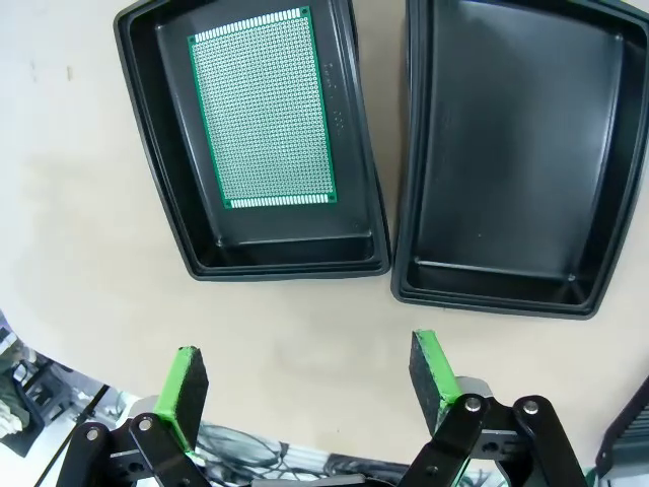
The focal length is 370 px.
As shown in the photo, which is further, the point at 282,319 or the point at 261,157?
the point at 282,319

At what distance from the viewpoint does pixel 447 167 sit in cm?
20.0

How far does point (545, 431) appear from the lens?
0.259ft

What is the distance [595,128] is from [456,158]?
0.089 meters

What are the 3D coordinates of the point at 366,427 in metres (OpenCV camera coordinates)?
(0.042, 0.177, 0.344)

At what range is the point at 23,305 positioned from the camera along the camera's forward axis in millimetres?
411

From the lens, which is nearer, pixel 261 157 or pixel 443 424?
pixel 443 424

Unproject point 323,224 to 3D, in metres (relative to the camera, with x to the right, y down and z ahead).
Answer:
(-0.001, -0.018, 0.238)

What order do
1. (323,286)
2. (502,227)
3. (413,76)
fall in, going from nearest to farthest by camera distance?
(413,76)
(502,227)
(323,286)

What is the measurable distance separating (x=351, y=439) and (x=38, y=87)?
1.523ft

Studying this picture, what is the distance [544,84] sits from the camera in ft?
0.531

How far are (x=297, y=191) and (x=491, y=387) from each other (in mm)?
228

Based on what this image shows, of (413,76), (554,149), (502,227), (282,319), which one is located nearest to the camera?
(413,76)

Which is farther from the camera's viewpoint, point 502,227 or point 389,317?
point 389,317

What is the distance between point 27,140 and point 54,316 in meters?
0.244

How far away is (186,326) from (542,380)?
32.5cm

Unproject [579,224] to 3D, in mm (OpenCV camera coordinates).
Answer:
(160, -17, 193)

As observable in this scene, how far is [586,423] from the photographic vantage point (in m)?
0.283

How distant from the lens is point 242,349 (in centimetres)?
32.2

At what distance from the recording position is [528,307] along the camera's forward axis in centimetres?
20.4

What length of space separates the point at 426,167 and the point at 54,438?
11.689ft

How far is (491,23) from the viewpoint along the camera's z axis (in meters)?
0.154

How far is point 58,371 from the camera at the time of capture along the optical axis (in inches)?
94.11
